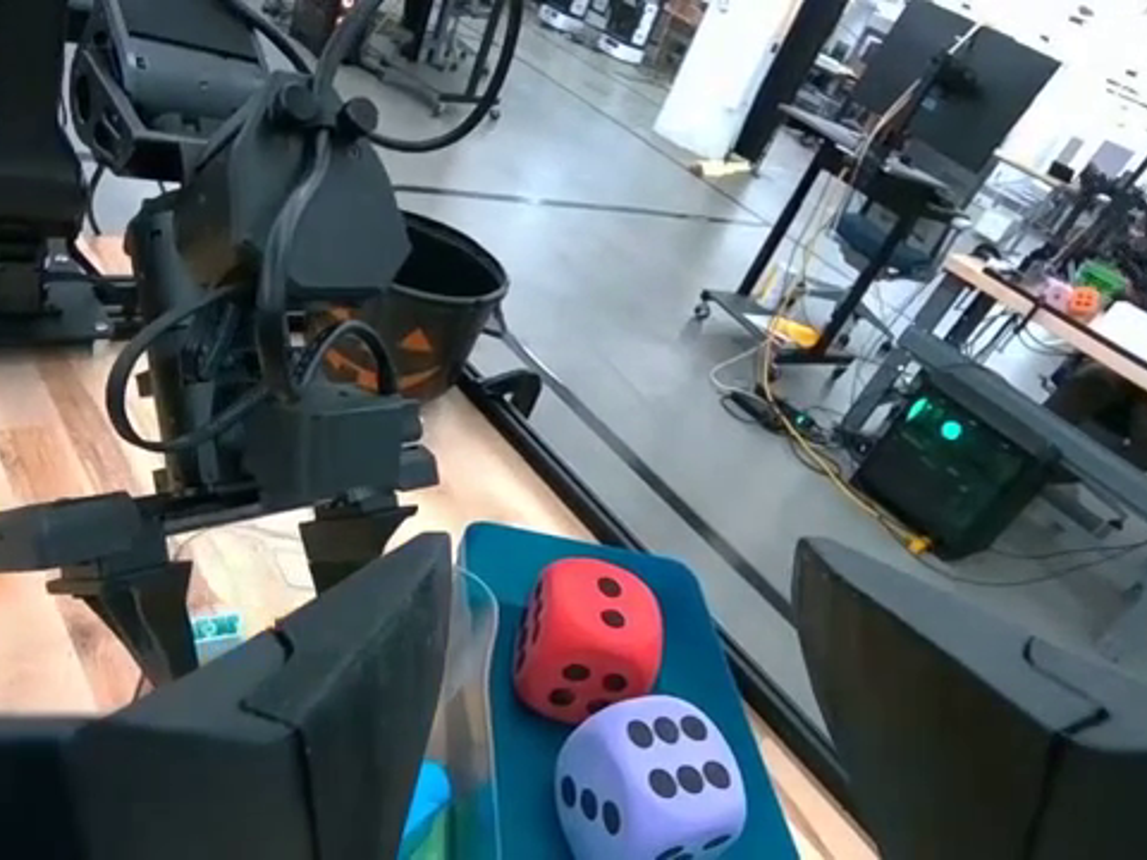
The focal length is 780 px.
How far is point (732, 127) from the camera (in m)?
5.62
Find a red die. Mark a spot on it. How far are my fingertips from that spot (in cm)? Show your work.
Where the fingertips would meet: pixel (627, 567), depth ≈ 10.9 cm
Red die: pixel (591, 629), depth ≈ 48.2 cm
Forward = object depth − fingertip depth = 48.2 − 10.9 = 37.3 cm
Right of the fingertips ≈ 1.4 cm
Down from the fingertips ≈ 10.2 cm
Straight-line distance = √(forward² + right² + down²) = √(37.3² + 1.4² + 10.2²) = 38.7 cm
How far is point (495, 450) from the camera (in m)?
0.74
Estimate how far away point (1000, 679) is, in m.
0.07
